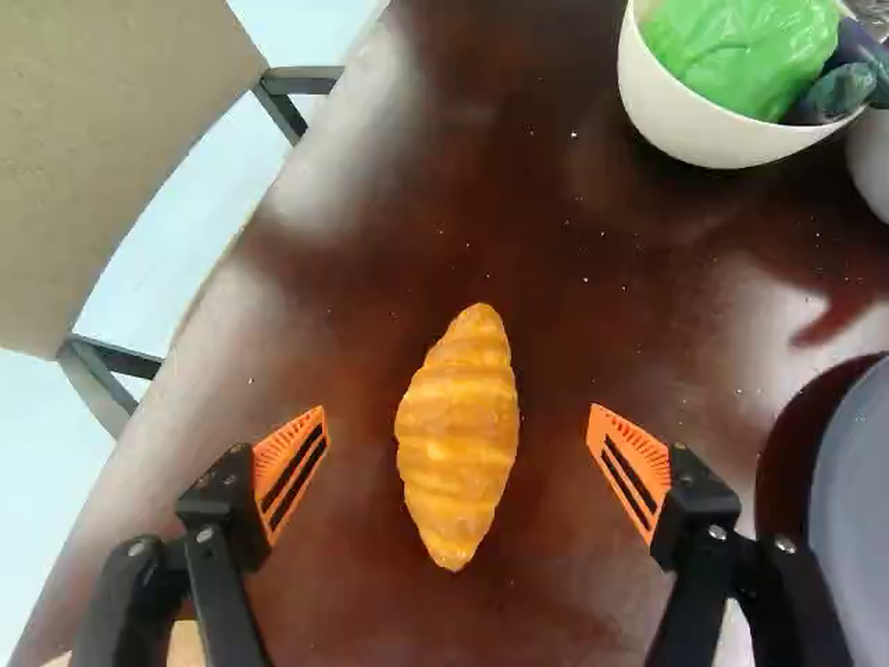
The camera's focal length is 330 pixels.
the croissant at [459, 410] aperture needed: 0.063 m
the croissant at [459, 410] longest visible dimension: 0.126 m
